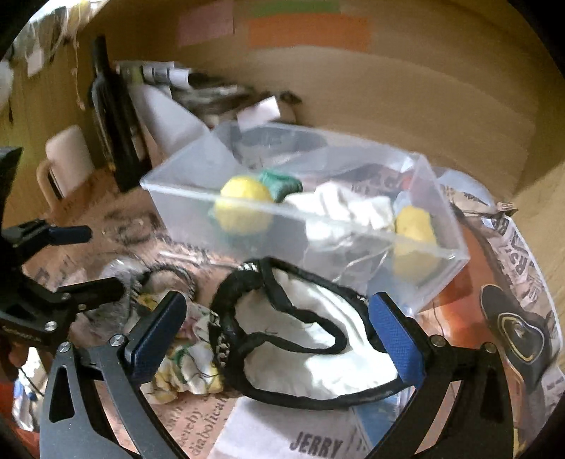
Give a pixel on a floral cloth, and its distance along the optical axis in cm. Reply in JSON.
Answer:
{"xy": [191, 371], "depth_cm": 10.1}

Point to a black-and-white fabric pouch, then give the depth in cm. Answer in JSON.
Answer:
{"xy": [311, 346], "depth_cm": 12.2}

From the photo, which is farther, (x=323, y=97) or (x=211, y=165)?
(x=323, y=97)

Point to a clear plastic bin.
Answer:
(198, 205)

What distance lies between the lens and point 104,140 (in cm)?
23.3

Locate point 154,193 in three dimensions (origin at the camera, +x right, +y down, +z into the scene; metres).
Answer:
(-0.104, -0.034, 0.162)

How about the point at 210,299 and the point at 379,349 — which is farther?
the point at 210,299

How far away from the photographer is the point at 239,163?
0.309 meters

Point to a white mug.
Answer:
[67, 162]

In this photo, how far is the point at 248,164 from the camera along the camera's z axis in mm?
308

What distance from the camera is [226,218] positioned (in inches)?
6.03

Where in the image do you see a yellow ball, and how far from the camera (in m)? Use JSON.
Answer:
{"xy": [241, 208], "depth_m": 0.139}

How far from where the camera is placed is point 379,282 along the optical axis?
5.78 inches

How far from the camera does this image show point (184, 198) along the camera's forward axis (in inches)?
6.00

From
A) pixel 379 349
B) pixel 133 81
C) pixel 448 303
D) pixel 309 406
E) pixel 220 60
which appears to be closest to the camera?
pixel 309 406

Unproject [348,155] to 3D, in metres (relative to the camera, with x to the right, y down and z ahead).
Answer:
(0.086, -0.096, 0.245)

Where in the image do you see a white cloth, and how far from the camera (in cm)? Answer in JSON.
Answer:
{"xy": [346, 208], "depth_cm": 17.0}

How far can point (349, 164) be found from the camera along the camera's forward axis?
256mm

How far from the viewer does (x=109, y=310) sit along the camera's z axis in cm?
11.6

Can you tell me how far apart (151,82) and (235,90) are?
0.489ft

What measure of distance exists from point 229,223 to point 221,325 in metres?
0.075

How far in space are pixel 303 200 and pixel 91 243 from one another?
260 mm

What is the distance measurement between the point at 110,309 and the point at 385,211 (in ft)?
0.753
